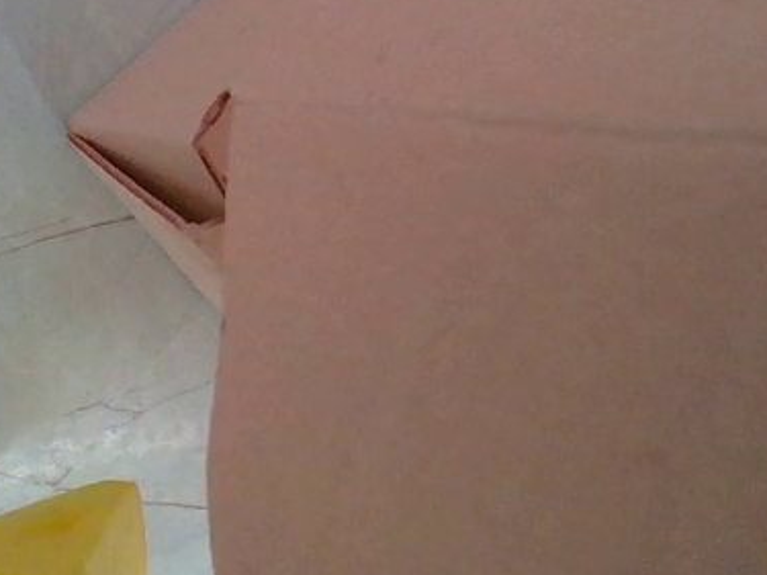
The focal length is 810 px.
Are my finger tips less than 0.03 m off from the cardboard seen at 581,148?
[A] Yes
[B] No
B
